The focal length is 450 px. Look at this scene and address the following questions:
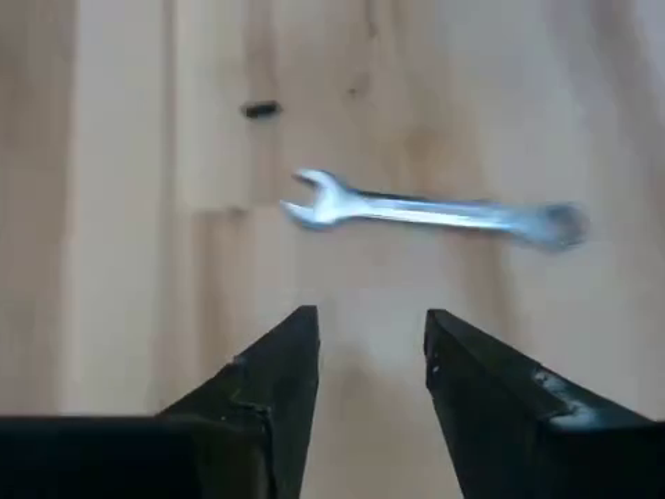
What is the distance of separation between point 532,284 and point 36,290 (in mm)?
195

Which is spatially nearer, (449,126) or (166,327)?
(166,327)

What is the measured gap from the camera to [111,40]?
195 mm

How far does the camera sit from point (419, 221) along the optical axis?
0.186m

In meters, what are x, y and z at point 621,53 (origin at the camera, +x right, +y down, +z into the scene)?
(0.138, -0.093, 0.213)

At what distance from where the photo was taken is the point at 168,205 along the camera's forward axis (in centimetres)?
17.9

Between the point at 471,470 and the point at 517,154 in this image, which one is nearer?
the point at 471,470

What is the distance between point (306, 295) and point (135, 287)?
2.60 inches

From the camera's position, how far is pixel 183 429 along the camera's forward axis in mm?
36

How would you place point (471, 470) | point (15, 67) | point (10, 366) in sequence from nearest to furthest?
point (471, 470) < point (10, 366) < point (15, 67)

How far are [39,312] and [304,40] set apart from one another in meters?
0.157

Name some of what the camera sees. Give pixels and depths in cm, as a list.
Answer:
- wrench (435, 211): 18.7 cm

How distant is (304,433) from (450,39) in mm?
189

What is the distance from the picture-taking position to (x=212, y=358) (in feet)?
0.548

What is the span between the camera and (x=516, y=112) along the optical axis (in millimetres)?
201

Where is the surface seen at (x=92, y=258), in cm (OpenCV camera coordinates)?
(-9.3, 0.4, 17.2)

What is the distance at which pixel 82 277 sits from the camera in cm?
17.0

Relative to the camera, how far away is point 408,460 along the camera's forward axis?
164mm
